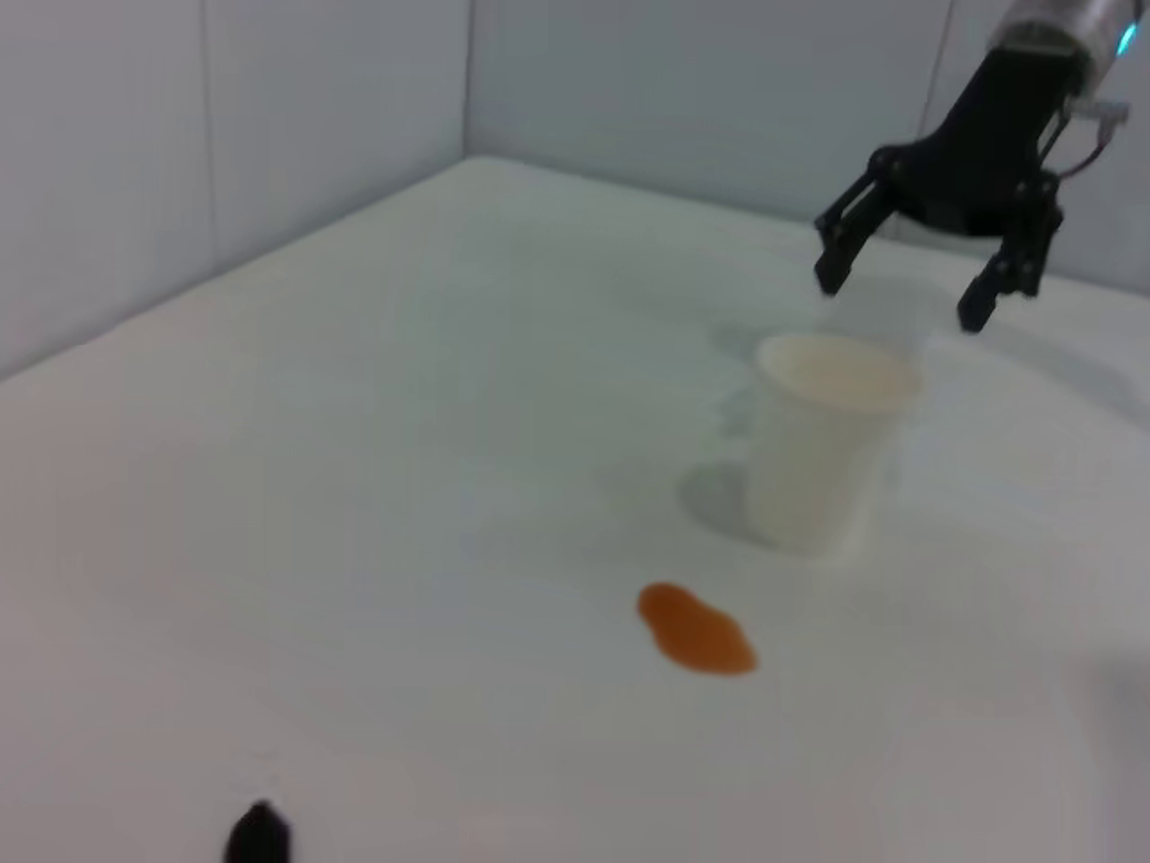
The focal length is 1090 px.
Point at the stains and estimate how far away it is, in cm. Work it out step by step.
Position in the image: (696, 630)
Edges: (638, 598), (752, 670)
Apparent size = √((752 - 638)² + (670 - 598)²) = 135 px
Real size ≈ 5.3 cm
Depth = focal length × real size / apparent size = 1090 × 5.3 / 135 = 42.8 cm
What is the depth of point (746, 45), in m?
0.862
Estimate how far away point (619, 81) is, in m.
0.905
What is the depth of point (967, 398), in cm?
65.3
